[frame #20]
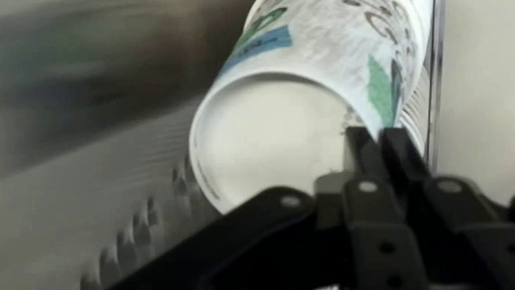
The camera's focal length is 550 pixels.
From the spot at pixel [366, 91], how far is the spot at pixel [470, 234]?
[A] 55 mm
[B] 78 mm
B

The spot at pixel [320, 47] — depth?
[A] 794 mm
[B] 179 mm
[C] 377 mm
B

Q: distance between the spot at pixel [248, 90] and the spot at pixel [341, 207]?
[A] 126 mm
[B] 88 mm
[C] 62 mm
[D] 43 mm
C

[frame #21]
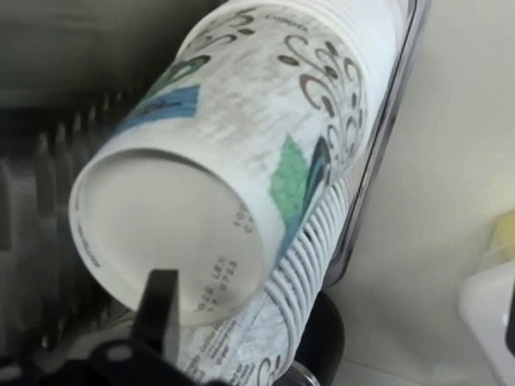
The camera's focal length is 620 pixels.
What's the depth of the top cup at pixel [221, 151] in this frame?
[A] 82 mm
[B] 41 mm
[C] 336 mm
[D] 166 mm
D

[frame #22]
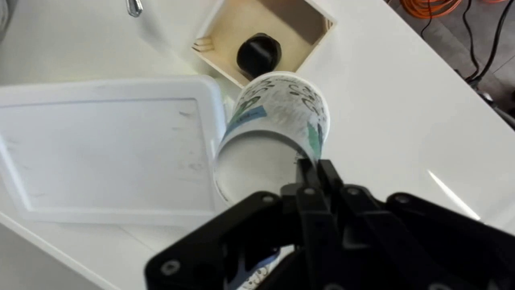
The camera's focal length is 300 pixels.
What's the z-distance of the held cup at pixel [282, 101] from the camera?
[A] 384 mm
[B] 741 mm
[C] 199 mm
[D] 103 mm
C

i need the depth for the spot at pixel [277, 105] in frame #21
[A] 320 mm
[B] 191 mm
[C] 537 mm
B

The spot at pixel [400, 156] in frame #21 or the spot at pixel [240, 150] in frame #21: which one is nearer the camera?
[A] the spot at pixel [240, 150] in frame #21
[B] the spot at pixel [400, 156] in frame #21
A

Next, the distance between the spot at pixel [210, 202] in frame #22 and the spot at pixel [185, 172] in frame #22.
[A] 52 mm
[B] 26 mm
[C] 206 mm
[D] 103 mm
A

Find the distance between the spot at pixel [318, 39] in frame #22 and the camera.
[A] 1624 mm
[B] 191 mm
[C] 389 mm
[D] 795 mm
C

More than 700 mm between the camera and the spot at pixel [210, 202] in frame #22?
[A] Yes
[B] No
B

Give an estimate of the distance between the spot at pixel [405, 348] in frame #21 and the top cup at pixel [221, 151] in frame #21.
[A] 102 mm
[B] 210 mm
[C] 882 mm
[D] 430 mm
D

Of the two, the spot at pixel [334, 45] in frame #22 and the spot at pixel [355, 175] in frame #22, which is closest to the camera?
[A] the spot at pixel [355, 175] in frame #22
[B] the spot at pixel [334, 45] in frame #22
B

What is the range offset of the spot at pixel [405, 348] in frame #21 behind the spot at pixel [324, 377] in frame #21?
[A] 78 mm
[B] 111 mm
A

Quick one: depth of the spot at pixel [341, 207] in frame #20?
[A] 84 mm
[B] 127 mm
B

